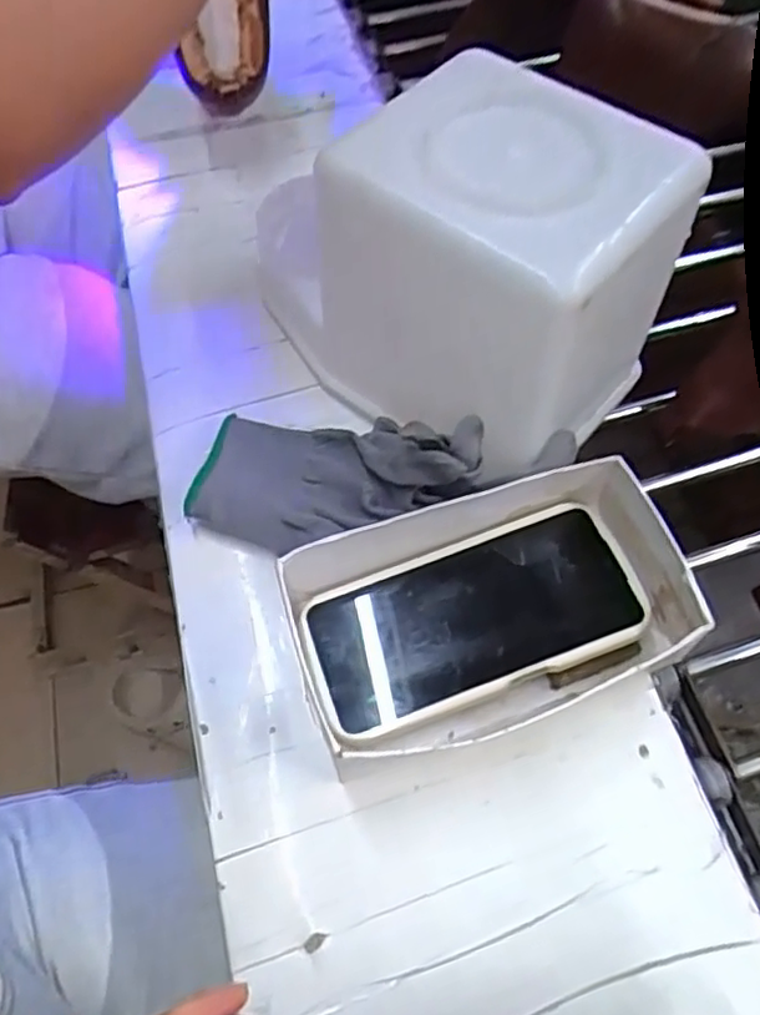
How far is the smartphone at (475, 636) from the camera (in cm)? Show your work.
Edge pixels: (318, 687), (631, 568)
True span across the line of sight ≈ 17.0 cm
Span in pixels = √((631 - 318)² + (687 - 568)²) = 335 px
Focal length ≈ 780 px
Depth = focal length · true span / span in pixels = 780 · 17.0 / 335 = 39.6 cm
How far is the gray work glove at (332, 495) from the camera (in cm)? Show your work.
Edge pixels: (190, 485), (474, 487)
True span across the line of sight ≈ 15.7 cm
Span in pixels = √((474 - 190)² + (487 - 485)²) = 284 px
Depth = focal length · true span / span in pixels = 780 · 15.7 / 284 = 43.1 cm
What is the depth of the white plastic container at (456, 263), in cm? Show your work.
Edge pixels: (261, 206), (639, 372)
True span across the line of sight ≈ 22.8 cm
Span in pixels = √((639 - 261)² + (372 - 206)²) = 413 px
Depth = focal length · true span / span in pixels = 780 · 22.8 / 413 = 43.1 cm
